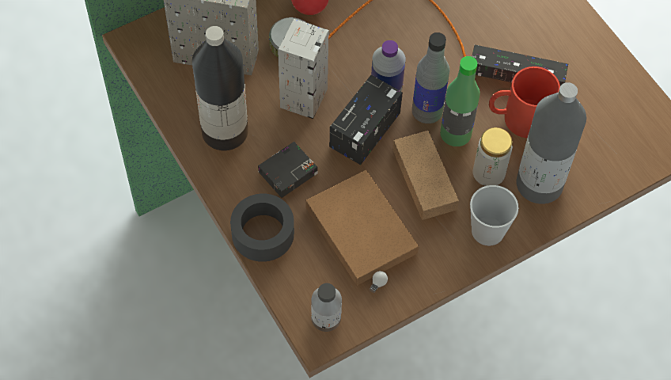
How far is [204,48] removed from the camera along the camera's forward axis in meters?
2.24

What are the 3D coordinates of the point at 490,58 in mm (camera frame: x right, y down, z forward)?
(298, -254, 2533)

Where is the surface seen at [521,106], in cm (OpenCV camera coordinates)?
(34.1, -15.3, 241.0)

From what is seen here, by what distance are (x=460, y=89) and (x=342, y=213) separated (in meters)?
0.31

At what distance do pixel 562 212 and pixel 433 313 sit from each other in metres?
0.80

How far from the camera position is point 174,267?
319.8 cm

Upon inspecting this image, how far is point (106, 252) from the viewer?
10.545 ft

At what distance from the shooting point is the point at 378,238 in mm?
2347

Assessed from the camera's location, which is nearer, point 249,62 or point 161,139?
point 249,62

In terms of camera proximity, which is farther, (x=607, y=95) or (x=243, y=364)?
(x=243, y=364)

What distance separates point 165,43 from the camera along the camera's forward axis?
2582 millimetres

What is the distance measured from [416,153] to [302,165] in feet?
0.69

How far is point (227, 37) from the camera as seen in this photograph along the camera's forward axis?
2453mm

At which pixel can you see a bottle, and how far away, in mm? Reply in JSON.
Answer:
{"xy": [431, 81], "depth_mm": 2381}

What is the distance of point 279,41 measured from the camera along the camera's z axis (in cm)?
254.7

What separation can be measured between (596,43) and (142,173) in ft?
3.70

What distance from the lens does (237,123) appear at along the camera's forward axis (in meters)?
2.40
